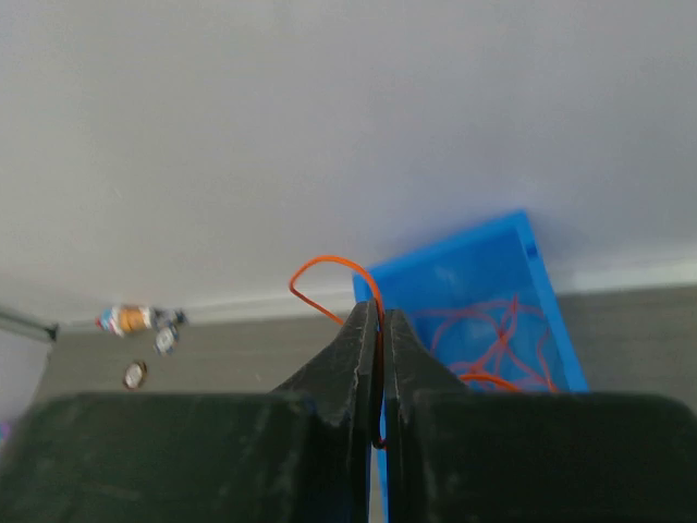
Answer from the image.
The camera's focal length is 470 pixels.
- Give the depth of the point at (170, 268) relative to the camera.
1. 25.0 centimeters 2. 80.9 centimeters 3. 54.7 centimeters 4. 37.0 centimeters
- 3
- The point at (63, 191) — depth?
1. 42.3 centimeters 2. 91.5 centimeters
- 1
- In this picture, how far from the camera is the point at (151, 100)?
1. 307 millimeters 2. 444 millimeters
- 1
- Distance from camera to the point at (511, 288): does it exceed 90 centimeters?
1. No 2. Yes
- 1
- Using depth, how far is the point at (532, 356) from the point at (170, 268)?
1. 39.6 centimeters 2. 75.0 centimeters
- 1
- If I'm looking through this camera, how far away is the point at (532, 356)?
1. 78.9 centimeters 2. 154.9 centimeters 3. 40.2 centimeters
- 3
